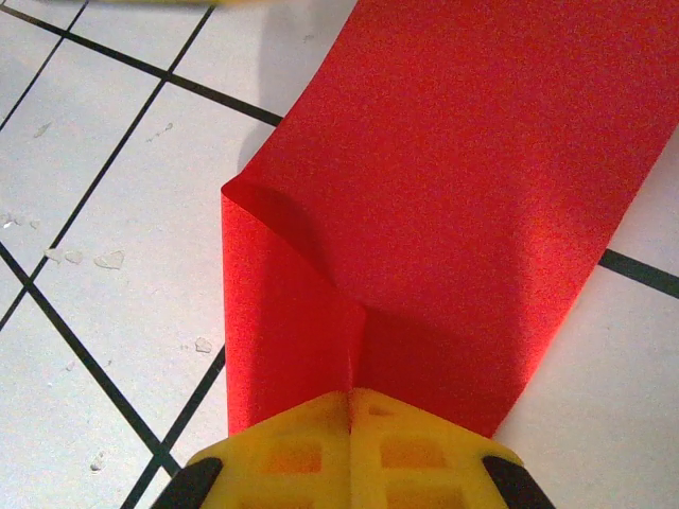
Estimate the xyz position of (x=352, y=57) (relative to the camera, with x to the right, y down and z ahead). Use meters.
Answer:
(0.004, -0.062, 0.128)

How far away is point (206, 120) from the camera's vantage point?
0.495 feet

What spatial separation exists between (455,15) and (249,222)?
0.271 ft

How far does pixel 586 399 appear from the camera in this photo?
80mm

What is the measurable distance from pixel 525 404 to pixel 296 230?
0.228ft

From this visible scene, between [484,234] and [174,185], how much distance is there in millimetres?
107

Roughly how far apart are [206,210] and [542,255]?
0.10 m

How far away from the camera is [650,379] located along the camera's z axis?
0.252 ft

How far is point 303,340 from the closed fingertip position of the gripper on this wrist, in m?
0.02

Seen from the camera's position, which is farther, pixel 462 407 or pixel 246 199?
pixel 246 199

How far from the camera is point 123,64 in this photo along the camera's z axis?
0.613 feet

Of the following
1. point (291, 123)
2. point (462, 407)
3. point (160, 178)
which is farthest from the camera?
point (160, 178)

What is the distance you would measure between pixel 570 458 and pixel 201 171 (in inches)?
5.17

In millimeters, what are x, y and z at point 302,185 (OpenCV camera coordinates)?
(-10, -21, 120)

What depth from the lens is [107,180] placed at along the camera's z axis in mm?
165

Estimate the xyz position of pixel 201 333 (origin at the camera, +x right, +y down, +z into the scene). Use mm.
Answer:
(-41, 22, 123)

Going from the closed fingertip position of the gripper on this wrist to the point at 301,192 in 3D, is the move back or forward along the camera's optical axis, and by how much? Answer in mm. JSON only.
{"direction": "forward", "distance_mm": 27}

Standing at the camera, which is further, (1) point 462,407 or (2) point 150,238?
(2) point 150,238

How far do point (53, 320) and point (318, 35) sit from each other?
0.456ft

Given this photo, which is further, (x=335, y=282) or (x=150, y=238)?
(x=150, y=238)

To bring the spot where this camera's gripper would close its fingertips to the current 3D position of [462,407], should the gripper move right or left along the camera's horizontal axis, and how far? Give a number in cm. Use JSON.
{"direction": "right", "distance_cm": 2.4}

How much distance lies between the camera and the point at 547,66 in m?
0.10

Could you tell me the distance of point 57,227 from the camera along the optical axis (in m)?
0.17

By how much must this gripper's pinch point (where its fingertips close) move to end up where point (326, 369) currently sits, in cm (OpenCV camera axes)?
(-0.5, -0.8, 0.8)

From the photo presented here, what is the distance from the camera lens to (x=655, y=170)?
8.7 cm

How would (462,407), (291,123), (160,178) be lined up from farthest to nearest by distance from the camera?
(160,178), (291,123), (462,407)

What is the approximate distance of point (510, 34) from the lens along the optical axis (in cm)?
10.7
